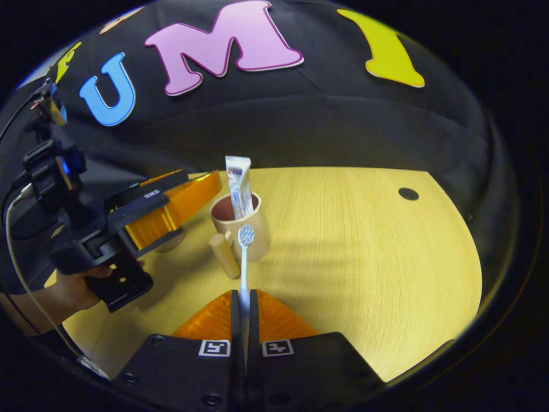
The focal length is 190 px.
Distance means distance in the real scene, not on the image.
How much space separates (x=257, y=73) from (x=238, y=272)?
1.499 feet

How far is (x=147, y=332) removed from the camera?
0.167 metres

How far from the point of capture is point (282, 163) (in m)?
0.534

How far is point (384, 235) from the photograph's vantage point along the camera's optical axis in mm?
285

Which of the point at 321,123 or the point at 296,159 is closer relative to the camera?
the point at 321,123

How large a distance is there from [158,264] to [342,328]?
351 mm

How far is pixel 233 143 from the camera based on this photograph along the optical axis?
1.603 ft

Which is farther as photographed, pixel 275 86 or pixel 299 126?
pixel 299 126

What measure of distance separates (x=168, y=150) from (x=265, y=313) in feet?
2.058

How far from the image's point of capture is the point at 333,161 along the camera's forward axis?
1.612 feet

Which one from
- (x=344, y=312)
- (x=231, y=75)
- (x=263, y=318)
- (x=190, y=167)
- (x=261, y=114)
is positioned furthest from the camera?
(x=190, y=167)

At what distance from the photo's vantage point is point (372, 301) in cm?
19.3

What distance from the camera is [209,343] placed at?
58mm

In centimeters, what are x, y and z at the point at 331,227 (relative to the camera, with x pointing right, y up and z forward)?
(10.8, -4.4, 32.7)

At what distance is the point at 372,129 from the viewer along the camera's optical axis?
1.238 feet

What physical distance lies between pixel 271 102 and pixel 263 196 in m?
0.266

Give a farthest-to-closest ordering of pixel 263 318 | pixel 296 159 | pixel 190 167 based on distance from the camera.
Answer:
pixel 190 167
pixel 296 159
pixel 263 318

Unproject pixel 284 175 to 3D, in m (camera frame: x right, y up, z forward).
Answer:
(0.030, 0.098, 0.517)

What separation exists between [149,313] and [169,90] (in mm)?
585

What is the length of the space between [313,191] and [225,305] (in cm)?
36.6

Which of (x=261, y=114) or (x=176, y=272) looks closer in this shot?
(x=176, y=272)

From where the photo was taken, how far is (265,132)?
448mm

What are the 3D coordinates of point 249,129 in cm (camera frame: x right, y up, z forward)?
(-6.0, 23.0, 44.6)
